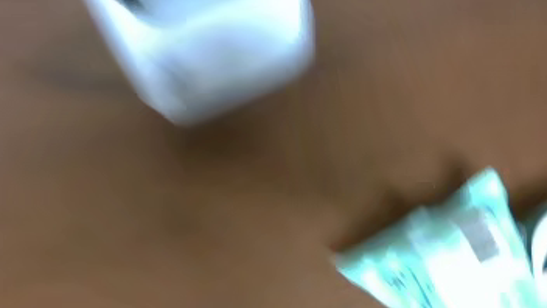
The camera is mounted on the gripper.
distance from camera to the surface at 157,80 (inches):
9.7
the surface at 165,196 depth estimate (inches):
9.6
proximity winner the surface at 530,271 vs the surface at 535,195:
surface at 530,271
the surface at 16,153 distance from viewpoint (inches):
9.8
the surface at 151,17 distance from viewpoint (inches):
8.3
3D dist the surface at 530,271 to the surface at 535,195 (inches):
2.0
